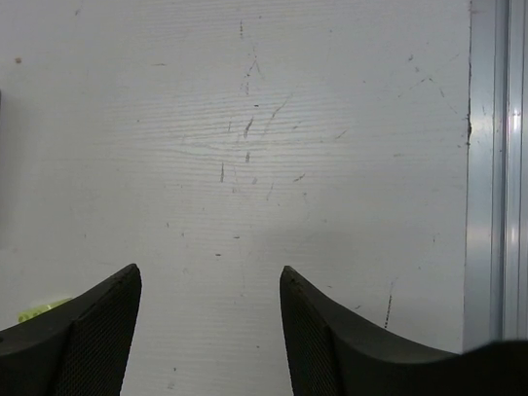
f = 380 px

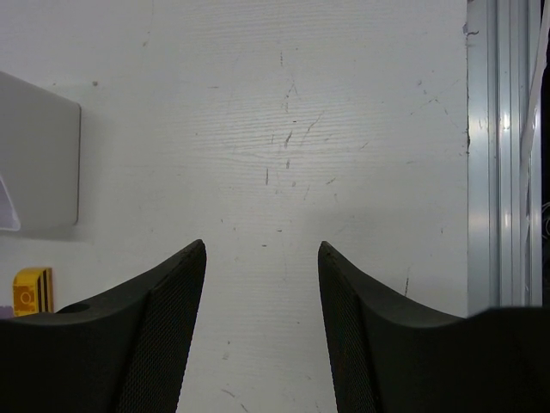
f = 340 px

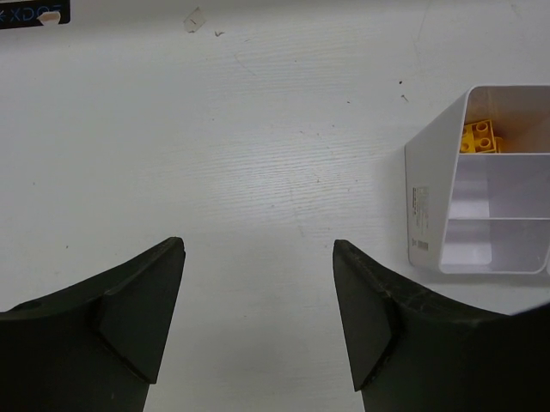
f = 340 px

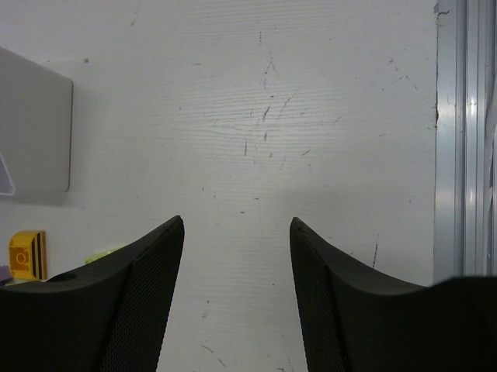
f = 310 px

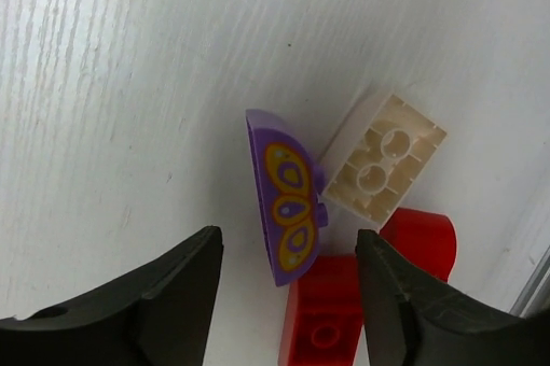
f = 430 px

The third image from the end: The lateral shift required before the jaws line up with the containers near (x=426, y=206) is 6 in right.
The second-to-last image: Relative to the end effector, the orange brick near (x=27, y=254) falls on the left.
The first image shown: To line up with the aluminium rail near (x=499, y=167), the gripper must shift right.
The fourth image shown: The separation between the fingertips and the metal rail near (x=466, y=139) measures 10 in.
